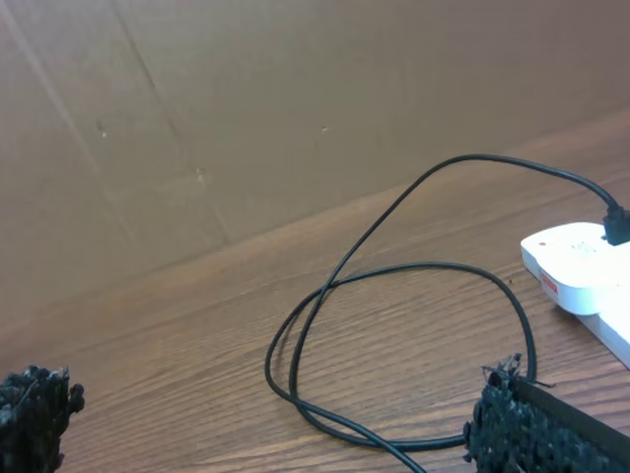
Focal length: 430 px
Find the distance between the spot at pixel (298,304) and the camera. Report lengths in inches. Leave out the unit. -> 17.5
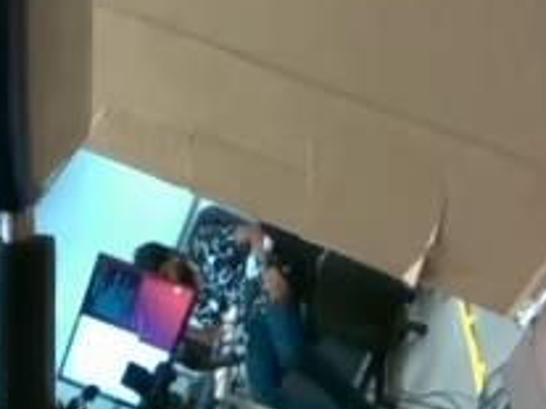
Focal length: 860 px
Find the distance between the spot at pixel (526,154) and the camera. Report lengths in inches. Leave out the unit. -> 36.9
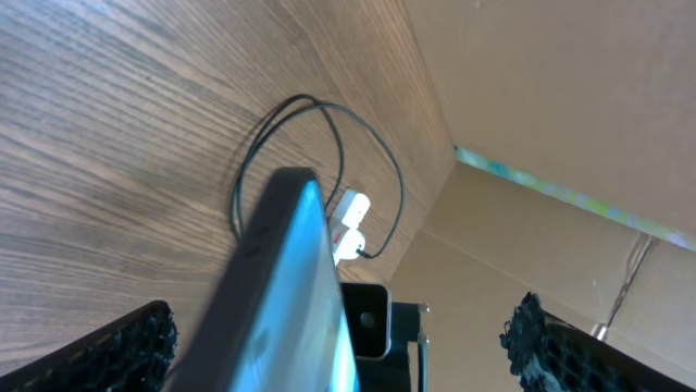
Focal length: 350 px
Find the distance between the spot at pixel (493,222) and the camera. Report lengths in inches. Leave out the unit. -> 33.9
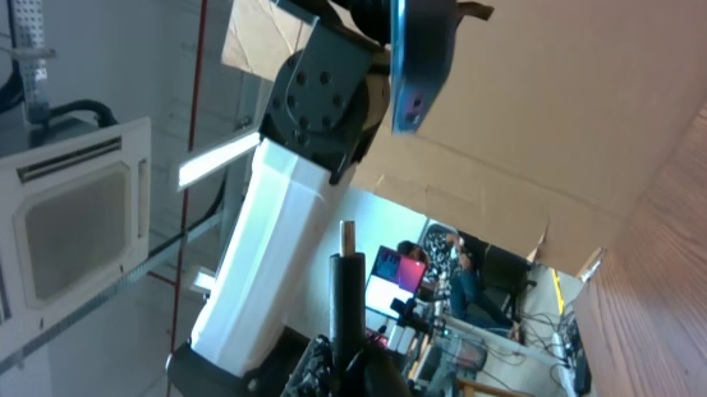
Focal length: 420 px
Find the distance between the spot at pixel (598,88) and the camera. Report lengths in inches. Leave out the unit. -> 29.1
